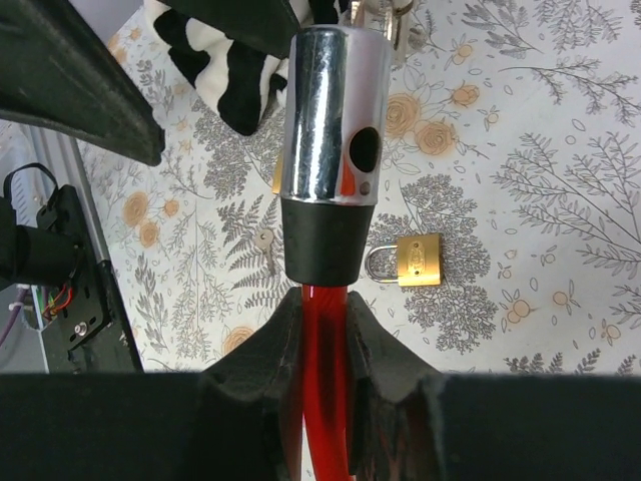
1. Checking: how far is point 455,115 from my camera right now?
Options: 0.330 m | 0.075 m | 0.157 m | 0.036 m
0.330 m
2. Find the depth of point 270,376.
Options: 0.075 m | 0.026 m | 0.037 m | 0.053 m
0.075 m
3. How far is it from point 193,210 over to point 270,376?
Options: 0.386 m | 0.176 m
0.386 m
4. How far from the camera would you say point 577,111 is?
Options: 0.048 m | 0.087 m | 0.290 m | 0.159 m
0.290 m
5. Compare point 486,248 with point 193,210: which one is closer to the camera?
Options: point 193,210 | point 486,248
point 486,248
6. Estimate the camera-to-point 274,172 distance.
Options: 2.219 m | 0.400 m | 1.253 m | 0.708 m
0.400 m
